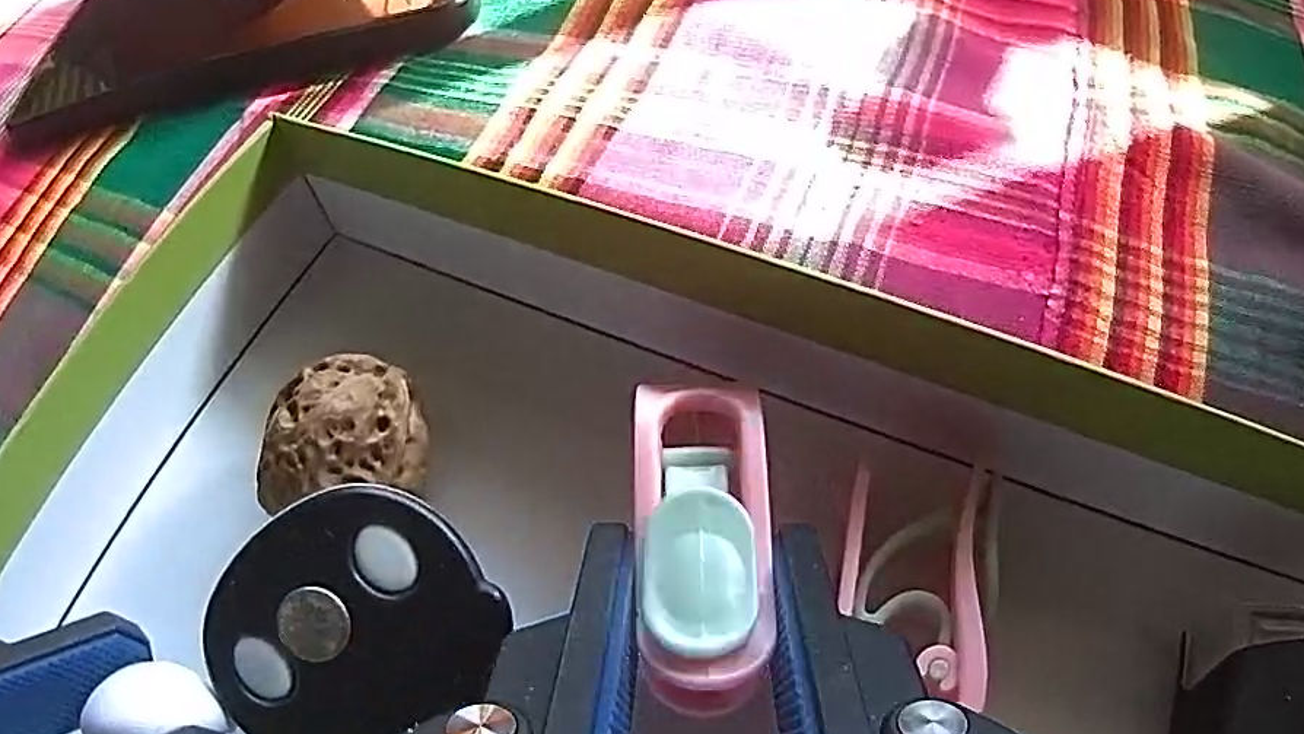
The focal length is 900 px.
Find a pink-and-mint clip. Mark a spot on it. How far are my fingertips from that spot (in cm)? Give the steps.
Where the fingertips would meet: at (699, 575), depth ≈ 12.9 cm
Pink-and-mint clip: at (702, 483), depth ≈ 12.1 cm
Ahead = object depth - fingertip depth = 12.1 - 12.9 = -0.8 cm
Right of the fingertips ≈ 0.0 cm
Down from the fingertips ≈ -1.5 cm
Total distance = √(ahead² + right² + down²) = √((-0.8)² + 0.0² + (-1.5)²) = 1.7 cm
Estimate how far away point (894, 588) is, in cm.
12.1
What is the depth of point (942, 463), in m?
0.137
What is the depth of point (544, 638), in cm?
9.4
